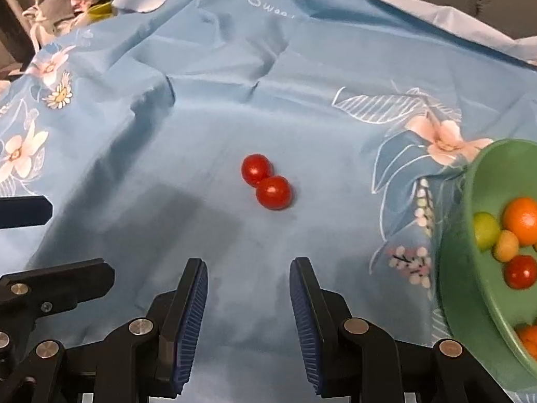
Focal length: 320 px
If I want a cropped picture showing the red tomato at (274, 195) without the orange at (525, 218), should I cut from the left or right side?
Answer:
right
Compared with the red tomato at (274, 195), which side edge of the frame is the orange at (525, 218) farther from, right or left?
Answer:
left
